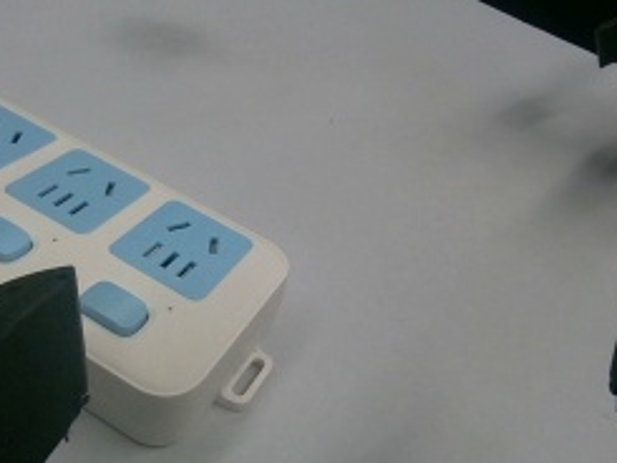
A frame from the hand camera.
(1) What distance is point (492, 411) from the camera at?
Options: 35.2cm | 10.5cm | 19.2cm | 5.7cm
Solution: 19.2cm
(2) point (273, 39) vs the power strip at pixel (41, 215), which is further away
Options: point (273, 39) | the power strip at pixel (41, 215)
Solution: point (273, 39)
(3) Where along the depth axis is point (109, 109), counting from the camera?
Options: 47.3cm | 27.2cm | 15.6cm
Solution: 27.2cm
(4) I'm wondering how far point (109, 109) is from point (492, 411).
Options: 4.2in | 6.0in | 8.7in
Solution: 8.7in
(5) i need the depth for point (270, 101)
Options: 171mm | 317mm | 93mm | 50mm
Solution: 317mm
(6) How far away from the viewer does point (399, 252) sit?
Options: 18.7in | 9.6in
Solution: 9.6in
